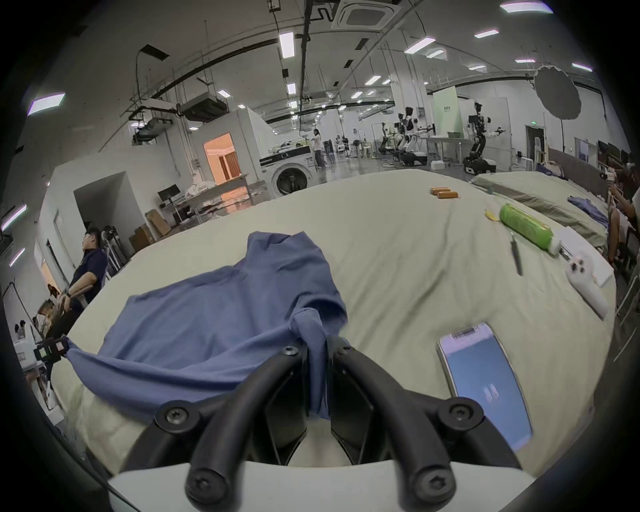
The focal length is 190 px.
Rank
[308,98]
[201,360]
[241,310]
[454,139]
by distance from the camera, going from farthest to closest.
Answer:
[308,98] → [454,139] → [241,310] → [201,360]

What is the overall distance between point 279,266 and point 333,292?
0.138 meters

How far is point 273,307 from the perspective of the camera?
0.266m

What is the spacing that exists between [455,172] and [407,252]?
13.623 feet

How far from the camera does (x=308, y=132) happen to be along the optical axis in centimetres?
675.6

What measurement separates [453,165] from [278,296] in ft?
17.984

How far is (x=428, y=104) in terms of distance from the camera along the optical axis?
179.10 inches

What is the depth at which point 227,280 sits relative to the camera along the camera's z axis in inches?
14.31

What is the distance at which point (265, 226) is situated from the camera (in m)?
0.612

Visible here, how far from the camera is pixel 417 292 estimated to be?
0.238m

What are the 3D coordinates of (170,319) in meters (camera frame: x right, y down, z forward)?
(-0.311, 0.131, 0.301)

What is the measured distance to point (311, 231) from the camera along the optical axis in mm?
488

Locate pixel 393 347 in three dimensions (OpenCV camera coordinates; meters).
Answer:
(0.081, 0.101, 0.186)

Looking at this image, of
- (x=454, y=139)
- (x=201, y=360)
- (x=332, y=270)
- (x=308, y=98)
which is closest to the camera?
(x=201, y=360)

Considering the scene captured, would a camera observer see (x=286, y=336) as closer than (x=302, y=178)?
Yes

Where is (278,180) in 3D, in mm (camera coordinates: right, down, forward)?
(-473, -866, 2010)

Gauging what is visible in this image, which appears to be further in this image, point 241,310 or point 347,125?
point 347,125

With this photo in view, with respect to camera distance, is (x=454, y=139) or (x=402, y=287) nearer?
(x=402, y=287)

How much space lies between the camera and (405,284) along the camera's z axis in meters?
0.257

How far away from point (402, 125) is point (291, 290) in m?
6.040

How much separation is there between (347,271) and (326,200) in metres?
0.452

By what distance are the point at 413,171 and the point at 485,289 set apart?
913 millimetres

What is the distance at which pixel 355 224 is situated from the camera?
462 mm
